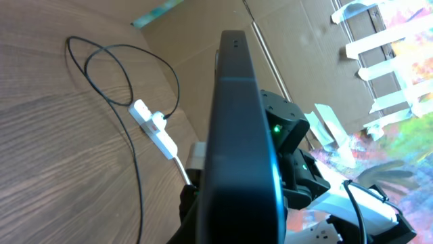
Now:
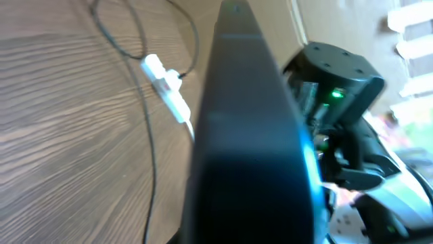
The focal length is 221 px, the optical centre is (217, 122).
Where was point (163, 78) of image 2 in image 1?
[150, 120]
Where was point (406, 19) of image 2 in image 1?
[360, 49]
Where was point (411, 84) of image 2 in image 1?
[377, 104]
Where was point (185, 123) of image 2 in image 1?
[174, 158]
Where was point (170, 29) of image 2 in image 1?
[155, 74]
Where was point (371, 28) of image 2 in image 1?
[333, 59]
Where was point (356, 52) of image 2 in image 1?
[323, 79]
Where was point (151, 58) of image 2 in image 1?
[138, 103]
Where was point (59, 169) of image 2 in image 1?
[57, 214]
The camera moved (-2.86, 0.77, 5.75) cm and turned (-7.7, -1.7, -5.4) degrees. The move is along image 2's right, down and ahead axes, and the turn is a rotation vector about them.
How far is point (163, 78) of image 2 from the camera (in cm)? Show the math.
In image 1: (150, 120)
Lens distortion: small
Corrected for the turn = (150, 120) rotated by (7.7, 1.7, 5.4) degrees = (158, 84)
Parallax in y = 84 - 78 = 6 px, too small to triangulate
Depth ≈ 56.4 cm
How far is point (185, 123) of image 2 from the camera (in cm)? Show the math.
In image 1: (174, 158)
Lens distortion: small
Corrected for the turn = (174, 158) rotated by (7.7, 1.7, 5.4) degrees = (179, 124)
Parallax in x = 179 - 185 = -6 px, too small to triangulate
Depth ≈ 68.4 cm
